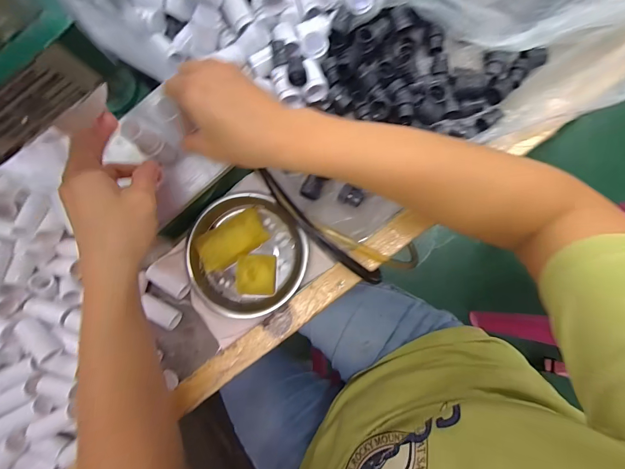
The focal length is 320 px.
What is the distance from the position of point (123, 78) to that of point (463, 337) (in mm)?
502

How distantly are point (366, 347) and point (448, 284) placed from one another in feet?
1.936

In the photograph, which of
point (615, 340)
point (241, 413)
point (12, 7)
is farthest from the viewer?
point (241, 413)

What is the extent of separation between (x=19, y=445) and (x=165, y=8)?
48.7 cm

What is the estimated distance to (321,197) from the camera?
1.189ft

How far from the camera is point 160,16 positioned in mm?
351

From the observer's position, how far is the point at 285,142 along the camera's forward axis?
25.0cm

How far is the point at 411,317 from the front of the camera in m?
0.432

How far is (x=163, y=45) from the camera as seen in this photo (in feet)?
1.127

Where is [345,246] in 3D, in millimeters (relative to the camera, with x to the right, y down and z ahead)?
(32, 12, 316)

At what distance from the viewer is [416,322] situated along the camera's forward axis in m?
0.428

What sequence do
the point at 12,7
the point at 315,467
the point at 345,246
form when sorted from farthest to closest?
the point at 315,467 → the point at 345,246 → the point at 12,7

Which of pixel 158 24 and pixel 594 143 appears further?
pixel 594 143

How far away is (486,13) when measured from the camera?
0.302m

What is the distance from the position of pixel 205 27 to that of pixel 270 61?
7.6 centimetres

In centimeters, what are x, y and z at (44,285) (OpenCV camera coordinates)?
(-28.5, 5.5, 34.5)

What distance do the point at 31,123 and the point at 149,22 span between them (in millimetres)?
239

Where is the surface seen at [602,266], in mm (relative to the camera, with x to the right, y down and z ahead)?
(164, 18, 184)

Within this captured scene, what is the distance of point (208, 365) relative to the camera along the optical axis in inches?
13.07

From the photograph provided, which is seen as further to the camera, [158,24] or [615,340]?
[158,24]

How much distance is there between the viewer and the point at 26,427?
33.3 cm

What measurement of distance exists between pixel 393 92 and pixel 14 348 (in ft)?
1.579

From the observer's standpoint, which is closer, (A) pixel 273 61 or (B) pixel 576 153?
(A) pixel 273 61
